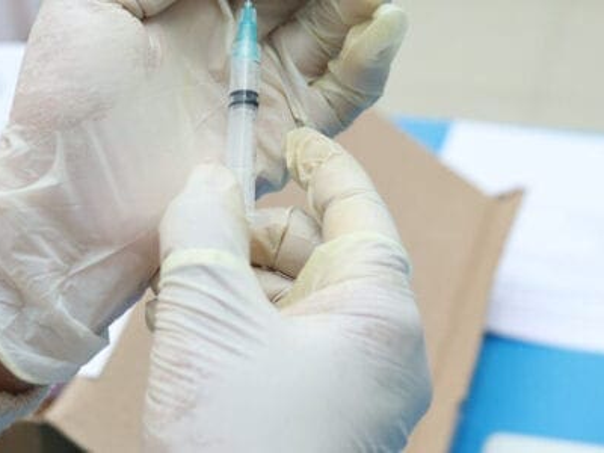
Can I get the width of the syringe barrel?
10 mm
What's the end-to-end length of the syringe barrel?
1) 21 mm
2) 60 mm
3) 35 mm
2)
